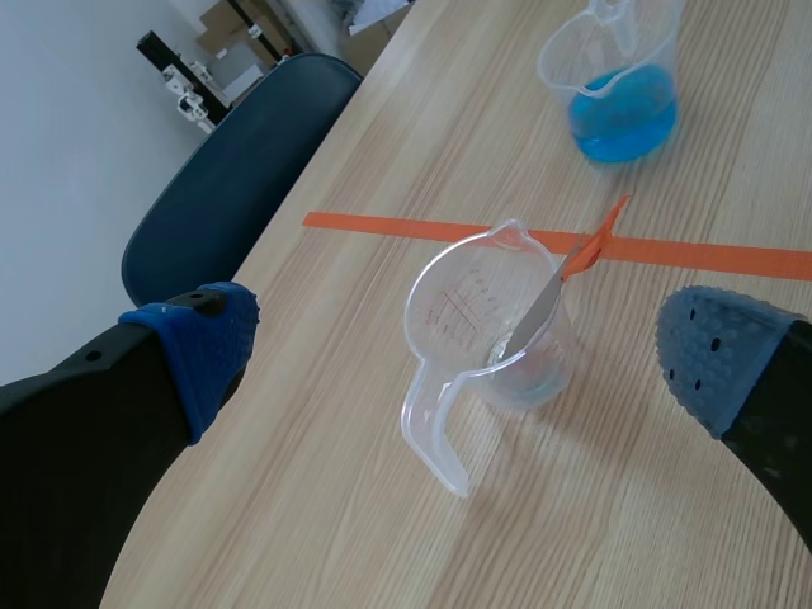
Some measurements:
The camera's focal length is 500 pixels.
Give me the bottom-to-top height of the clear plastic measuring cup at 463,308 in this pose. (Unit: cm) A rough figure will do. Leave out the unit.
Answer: 9
